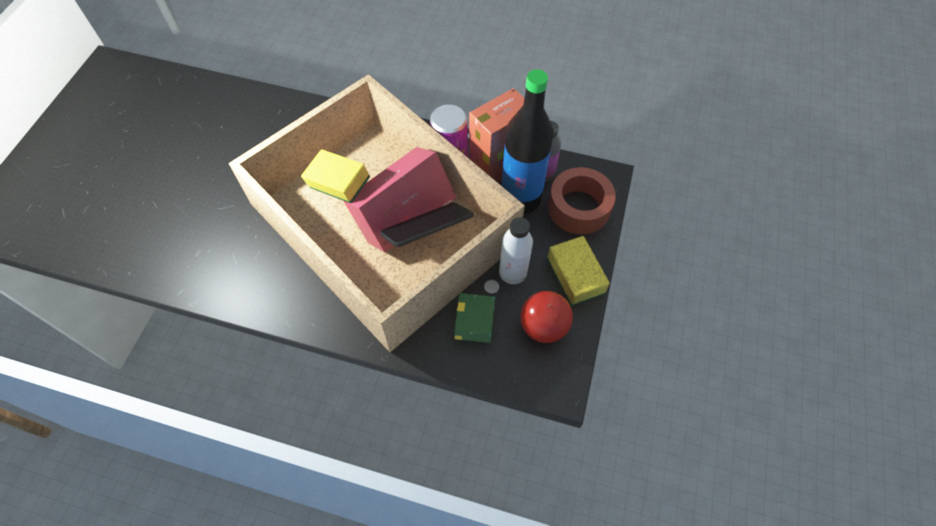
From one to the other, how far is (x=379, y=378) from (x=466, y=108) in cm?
100.2

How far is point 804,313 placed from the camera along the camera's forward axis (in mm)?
1766

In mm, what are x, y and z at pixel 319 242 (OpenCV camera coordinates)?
(-264, -37, 1093)

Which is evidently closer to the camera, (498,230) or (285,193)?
(498,230)

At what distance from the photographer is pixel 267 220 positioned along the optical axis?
1114 mm

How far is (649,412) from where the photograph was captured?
64.05 inches

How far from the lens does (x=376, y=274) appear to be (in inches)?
41.81

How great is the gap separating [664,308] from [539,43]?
1128 millimetres

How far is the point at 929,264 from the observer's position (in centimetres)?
184.6

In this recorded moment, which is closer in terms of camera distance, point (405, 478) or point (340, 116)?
point (340, 116)

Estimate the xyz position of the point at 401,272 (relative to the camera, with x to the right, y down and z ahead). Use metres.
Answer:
(-0.115, 0.017, 1.063)

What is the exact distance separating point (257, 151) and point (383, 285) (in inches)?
12.31

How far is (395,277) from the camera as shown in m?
1.06

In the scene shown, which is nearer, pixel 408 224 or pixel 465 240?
pixel 408 224

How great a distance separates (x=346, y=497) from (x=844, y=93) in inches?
85.64

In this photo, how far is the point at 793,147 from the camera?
2058mm

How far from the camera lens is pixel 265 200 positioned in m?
0.99
